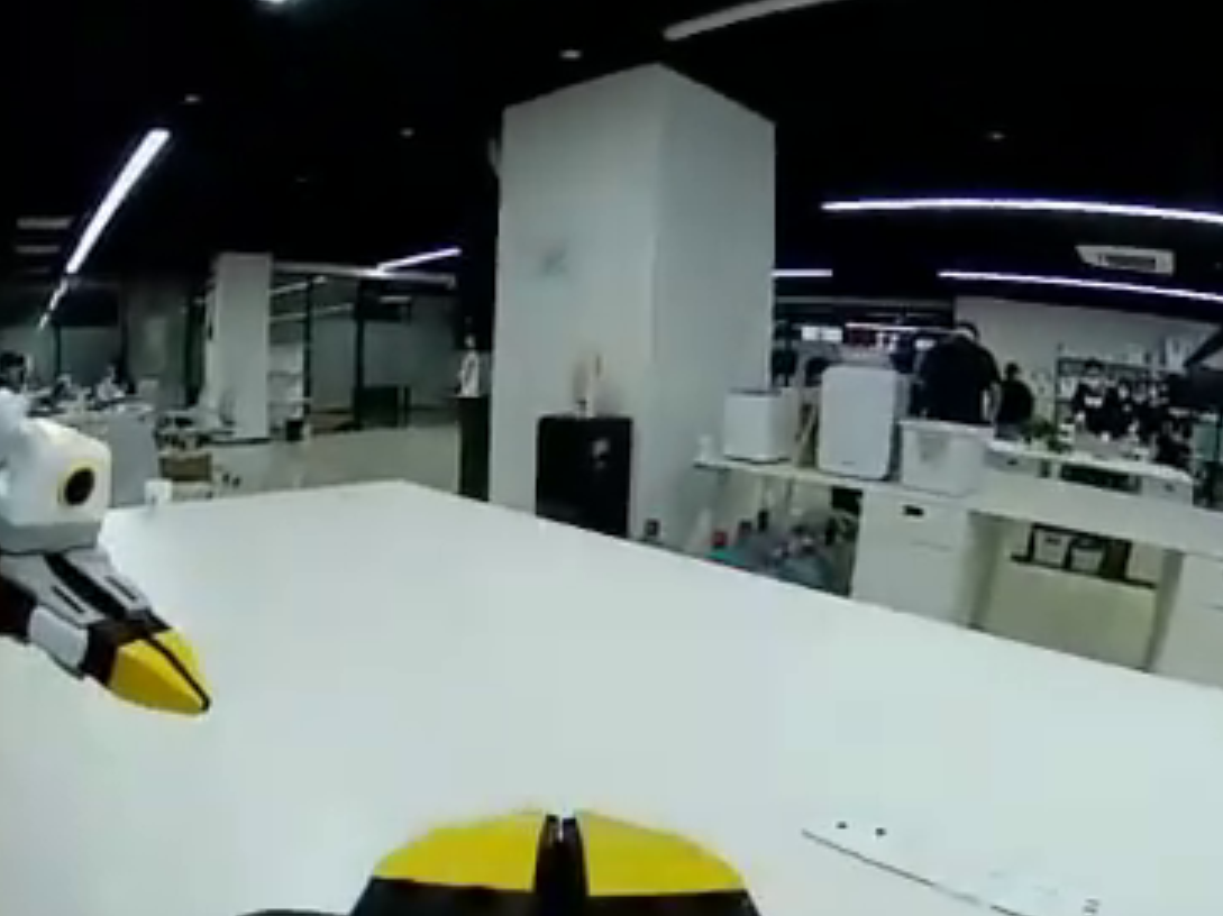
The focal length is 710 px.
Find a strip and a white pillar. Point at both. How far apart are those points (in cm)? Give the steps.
Strip: pixel (955, 877), depth ≈ 42.1 cm
White pillar: pixel (611, 291), depth ≈ 297.8 cm
Gap in the image plane ≈ 112.9 cm
Depth gap = 297.8 − 42.1 = 255.7 cm
Distance = √(gap in the image plane² + depth gap²) = √(112.9² + 255.7²) = 279.5 cm
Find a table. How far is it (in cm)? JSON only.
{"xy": [544, 661], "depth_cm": 85.6}
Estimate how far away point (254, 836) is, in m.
0.469
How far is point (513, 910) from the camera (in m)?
0.075
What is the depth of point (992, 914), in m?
0.371
